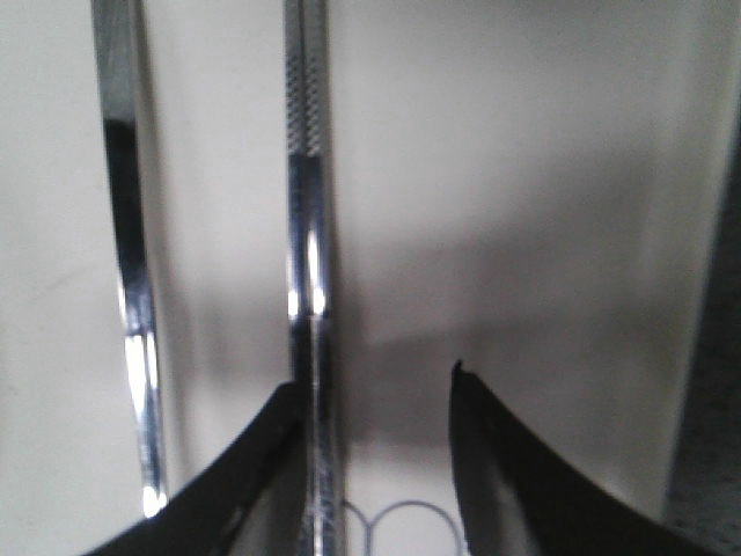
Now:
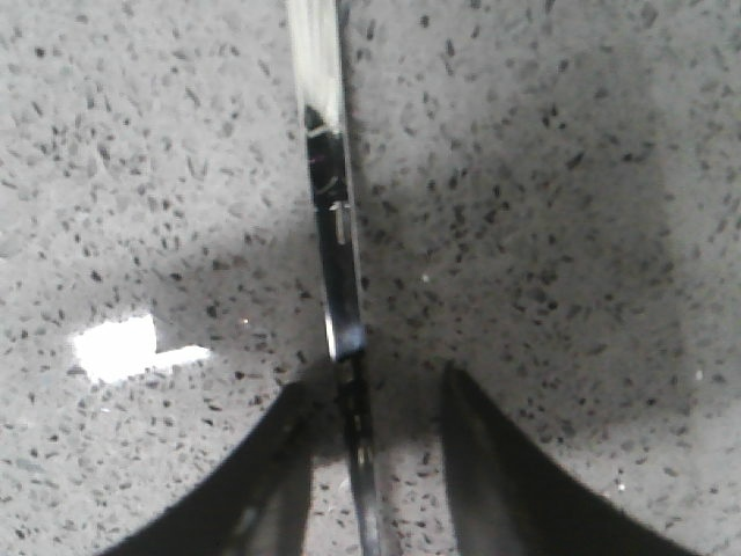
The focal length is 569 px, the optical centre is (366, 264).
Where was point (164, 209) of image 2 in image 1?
out of view
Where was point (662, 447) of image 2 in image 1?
out of view
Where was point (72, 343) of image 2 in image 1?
out of view
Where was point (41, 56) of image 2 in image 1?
out of view
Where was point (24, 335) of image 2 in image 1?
out of view
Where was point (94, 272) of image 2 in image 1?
out of view
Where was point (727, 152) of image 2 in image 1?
out of view
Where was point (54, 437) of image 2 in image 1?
out of view
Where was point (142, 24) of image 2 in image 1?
out of view
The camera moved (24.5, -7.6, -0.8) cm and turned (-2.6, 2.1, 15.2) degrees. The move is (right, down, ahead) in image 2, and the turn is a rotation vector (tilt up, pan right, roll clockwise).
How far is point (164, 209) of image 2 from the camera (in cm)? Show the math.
Match in image 1: out of view, so can't triangulate
Depth by eye ≈ 11.4 cm
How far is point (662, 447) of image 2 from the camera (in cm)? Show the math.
Match in image 1: out of view, so can't triangulate
Depth by eye ≈ 12.5 cm
